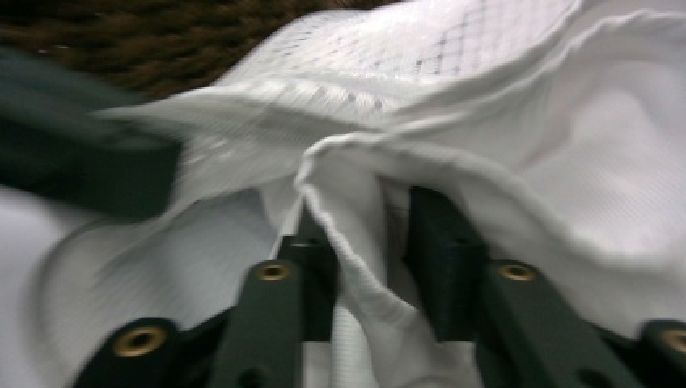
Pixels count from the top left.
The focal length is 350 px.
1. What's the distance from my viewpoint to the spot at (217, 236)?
~17.4 cm
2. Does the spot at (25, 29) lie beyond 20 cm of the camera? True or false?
false
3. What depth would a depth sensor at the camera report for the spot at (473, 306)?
~7.5 cm
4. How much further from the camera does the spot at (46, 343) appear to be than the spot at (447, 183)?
~5.3 cm
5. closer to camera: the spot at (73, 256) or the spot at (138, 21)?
the spot at (138, 21)
